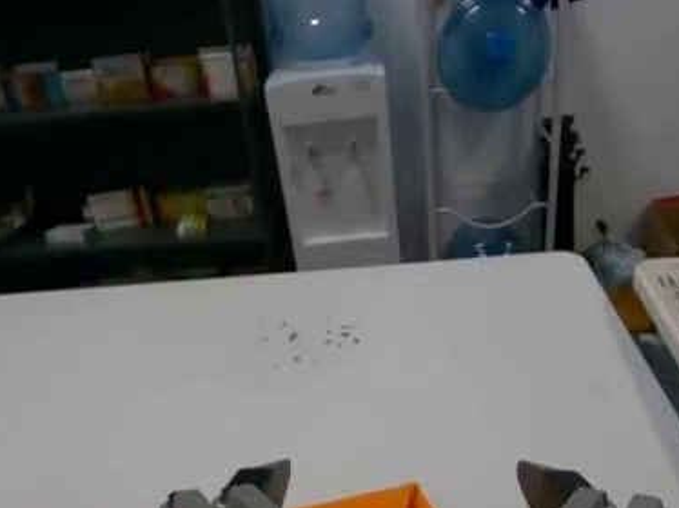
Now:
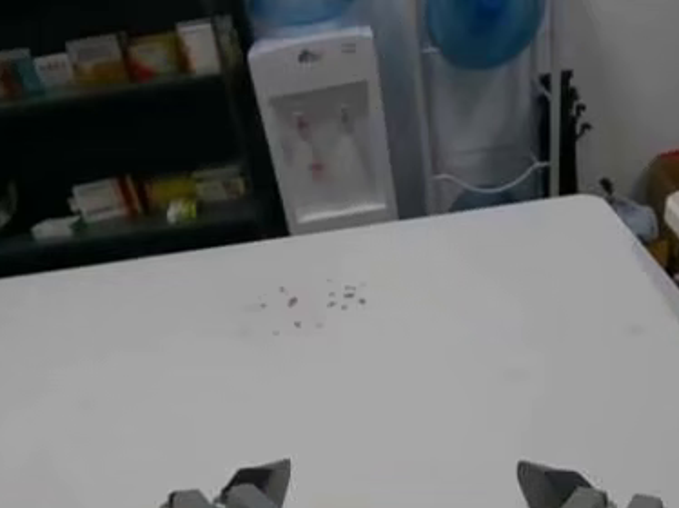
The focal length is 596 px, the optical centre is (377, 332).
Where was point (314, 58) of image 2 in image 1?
[328, 92]
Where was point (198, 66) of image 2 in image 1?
[217, 91]
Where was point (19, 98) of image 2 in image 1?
[43, 110]
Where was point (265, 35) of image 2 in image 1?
[283, 67]
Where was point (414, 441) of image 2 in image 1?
[392, 476]
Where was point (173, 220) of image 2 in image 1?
[182, 234]
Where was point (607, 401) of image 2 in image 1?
[563, 451]
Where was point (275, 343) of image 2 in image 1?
[274, 376]
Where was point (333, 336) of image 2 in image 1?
[327, 373]
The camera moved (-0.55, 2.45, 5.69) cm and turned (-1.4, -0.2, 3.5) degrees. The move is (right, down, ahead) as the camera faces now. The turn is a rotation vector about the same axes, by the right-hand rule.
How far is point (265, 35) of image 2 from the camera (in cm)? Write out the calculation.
In image 1: (283, 67)
Lens distortion: small
With the camera's turn undone = (283, 67) rotated by (1.4, 0.2, -3.5) degrees = (267, 56)
Shift in y = 56 − 35 = 21 px
Pixels from centre = 56 − 332 = -276 px
Depth = (focal length × move down − pixels from centre × move ahead) / shift = (596 × 2.45 − (-276) × 5.69) / 21 = (1460.2 − (-1570.44)) / 21 = 3030.64 / 21 = 144.3 cm
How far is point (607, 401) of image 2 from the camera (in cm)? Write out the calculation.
In image 1: (563, 451)
Lens distortion: small
With the camera's turn undone = (563, 451) rotated by (1.4, 0.2, -3.5) degrees = (571, 424)
Shift in x = 571 − 607 = -36 px
Pixels from centre = 571 − 377 = 194 px
Depth = (focal length × move right − pixels from centre × move ahead) / shift = (596 × (-0.55) − 194 × 5.69) / (-36) = (-327.8 − 1103.86) / (-36) = -1431.66 / (-36) = 39.8 cm
